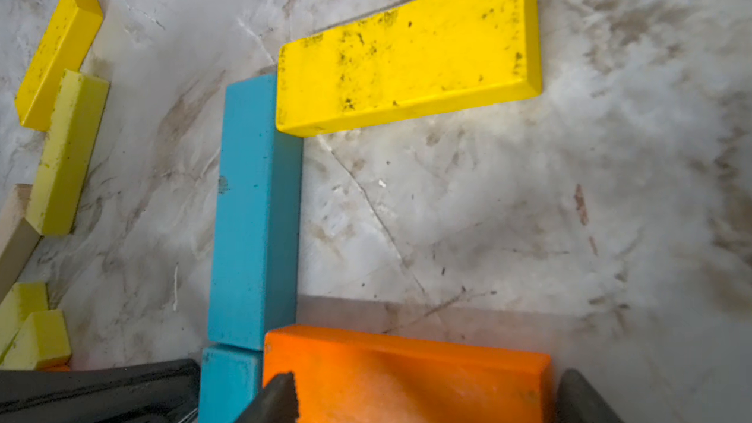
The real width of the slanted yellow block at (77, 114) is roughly 0.028 m.
